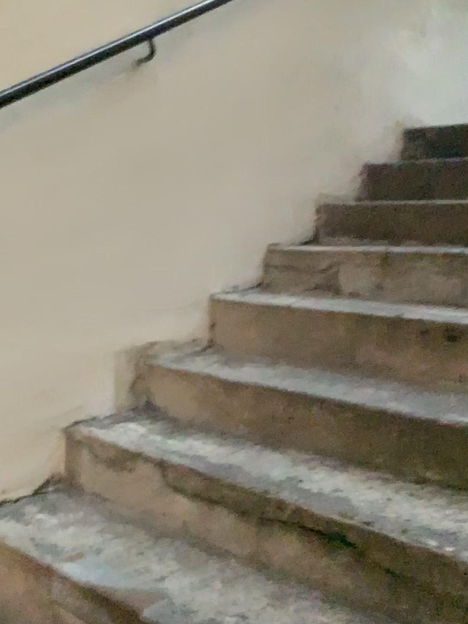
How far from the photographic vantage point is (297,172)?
9.25 ft

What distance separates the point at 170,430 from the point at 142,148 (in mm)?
822

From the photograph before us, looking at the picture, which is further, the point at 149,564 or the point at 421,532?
the point at 149,564

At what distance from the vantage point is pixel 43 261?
6.34 feet

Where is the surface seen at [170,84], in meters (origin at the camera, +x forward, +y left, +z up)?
(2.28, 0.19, 0.69)

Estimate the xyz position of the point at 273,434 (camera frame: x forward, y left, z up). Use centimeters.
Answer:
(187, -10, -30)

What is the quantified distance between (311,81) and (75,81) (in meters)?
1.15

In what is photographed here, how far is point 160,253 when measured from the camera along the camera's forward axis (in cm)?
228

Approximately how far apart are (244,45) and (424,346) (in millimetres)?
1214

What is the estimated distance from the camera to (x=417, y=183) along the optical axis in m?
2.91

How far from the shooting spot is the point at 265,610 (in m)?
1.36

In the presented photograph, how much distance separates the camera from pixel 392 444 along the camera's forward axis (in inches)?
65.0

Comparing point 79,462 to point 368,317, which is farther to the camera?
point 368,317

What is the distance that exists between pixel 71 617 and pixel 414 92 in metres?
2.81

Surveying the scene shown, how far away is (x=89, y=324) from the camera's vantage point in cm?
207

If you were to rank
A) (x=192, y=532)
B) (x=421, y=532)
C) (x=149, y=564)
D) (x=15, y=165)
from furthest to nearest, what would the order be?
(x=15, y=165), (x=192, y=532), (x=149, y=564), (x=421, y=532)

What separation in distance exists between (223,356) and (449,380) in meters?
0.73

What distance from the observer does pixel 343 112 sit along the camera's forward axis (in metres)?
3.02

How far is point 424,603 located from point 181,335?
4.11 ft

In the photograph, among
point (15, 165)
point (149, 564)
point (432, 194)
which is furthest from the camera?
point (432, 194)

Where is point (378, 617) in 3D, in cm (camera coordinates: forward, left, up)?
(133, -25, -53)

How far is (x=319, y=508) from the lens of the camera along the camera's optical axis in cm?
148

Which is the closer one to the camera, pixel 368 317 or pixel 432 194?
pixel 368 317
